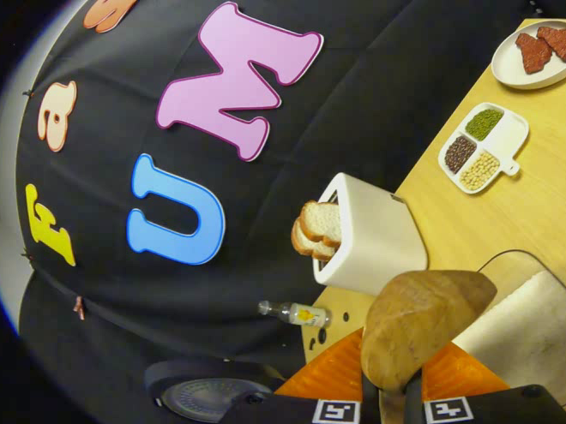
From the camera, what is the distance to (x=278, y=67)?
558 millimetres

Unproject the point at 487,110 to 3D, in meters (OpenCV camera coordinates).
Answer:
(0.346, -0.215, 0.360)

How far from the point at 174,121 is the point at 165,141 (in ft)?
0.206

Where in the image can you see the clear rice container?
(541, 335)

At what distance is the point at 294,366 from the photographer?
856 millimetres

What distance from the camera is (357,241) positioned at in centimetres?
36.8

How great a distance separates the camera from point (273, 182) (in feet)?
2.259

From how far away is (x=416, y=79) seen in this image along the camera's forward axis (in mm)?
541

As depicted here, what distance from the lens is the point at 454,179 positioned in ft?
1.286

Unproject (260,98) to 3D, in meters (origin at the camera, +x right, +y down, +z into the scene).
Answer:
(-0.071, -0.288, 0.594)

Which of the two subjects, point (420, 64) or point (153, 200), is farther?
point (153, 200)

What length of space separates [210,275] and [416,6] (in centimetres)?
99.2

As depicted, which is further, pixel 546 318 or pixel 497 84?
pixel 497 84

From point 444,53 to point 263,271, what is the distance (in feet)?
2.739

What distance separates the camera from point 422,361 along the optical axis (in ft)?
0.239

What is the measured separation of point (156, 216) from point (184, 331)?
1.406ft

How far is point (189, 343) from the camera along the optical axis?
2.690ft

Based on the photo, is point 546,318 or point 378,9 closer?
point 546,318
